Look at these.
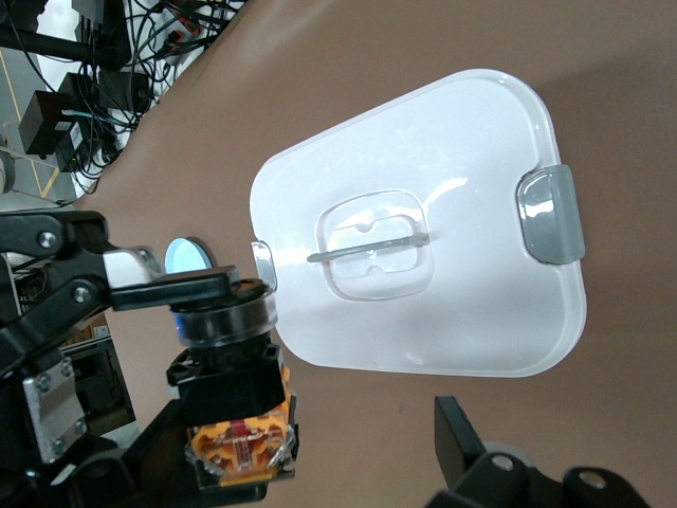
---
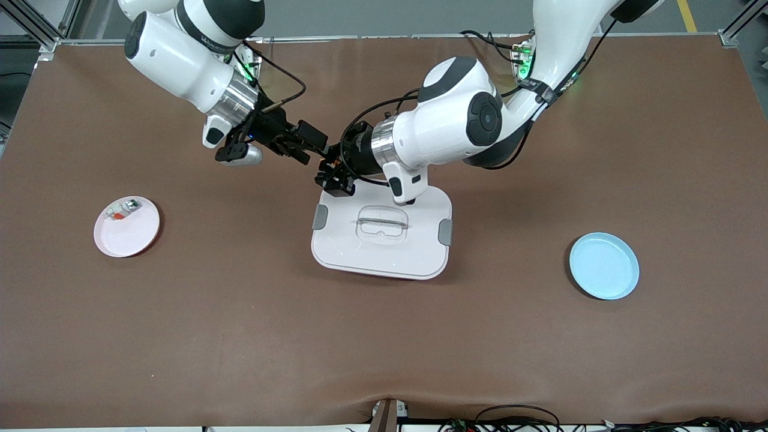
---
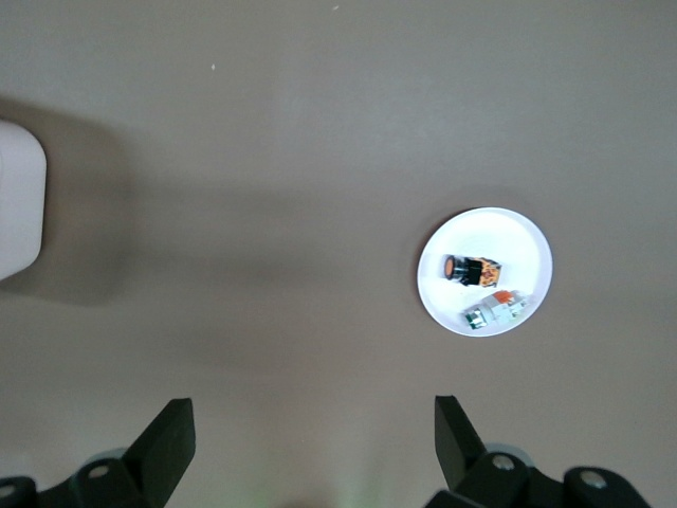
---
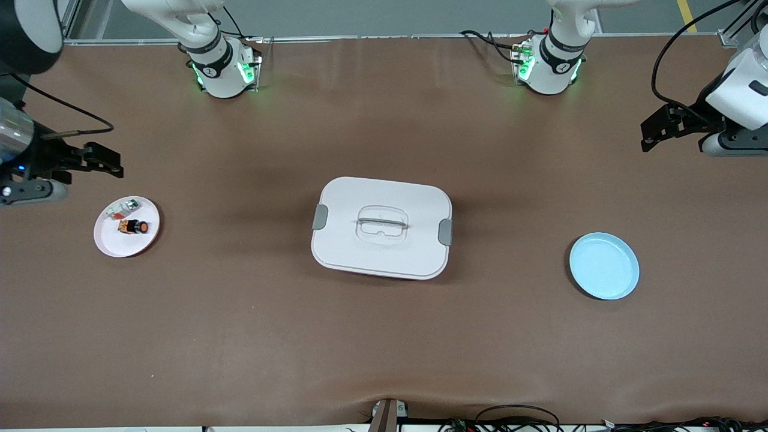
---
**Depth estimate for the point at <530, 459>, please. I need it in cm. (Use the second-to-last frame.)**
The camera is 65.0 cm from the point at <530, 459>.

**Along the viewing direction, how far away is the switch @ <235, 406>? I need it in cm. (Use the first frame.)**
It's roughly 15.1 cm from the lens.

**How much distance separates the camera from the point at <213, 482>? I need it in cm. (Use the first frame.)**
Close to 15.7 cm.

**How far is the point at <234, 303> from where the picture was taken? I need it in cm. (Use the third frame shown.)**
Looks like 58.4 cm.

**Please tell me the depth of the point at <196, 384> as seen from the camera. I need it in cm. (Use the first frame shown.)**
Somewhere near 14.9 cm.

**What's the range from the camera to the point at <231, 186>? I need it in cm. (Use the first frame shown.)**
Maybe 75.1 cm.

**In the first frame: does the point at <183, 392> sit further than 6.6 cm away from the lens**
yes

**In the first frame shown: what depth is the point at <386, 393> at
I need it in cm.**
I'd estimate 59.2 cm.

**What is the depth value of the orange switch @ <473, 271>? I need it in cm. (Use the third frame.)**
I'd estimate 54.5 cm.

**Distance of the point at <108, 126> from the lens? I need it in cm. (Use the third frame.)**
It's 52.6 cm away.

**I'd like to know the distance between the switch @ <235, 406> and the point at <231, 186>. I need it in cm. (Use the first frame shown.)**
roughly 64.8 cm

